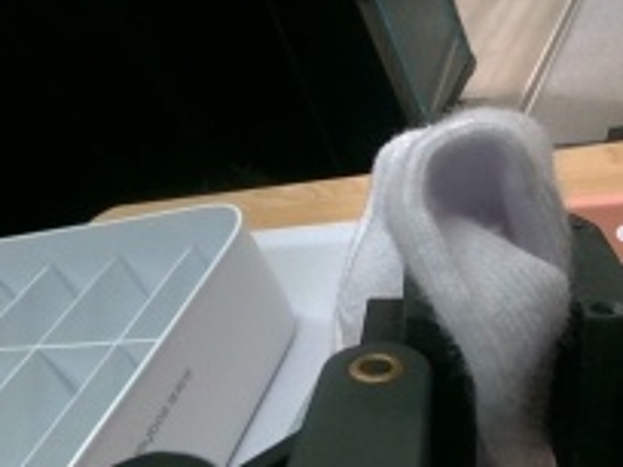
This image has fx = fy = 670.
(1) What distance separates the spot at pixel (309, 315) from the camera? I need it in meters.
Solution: 0.397 m
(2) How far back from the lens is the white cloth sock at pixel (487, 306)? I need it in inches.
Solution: 3.0 in
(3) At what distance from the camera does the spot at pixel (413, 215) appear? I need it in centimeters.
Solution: 8.2 cm
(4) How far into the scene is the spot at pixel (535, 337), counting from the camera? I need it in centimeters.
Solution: 7.7 cm
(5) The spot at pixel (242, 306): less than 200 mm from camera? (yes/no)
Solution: no
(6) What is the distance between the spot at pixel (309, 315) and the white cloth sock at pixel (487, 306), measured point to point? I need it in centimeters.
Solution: 32.2 cm
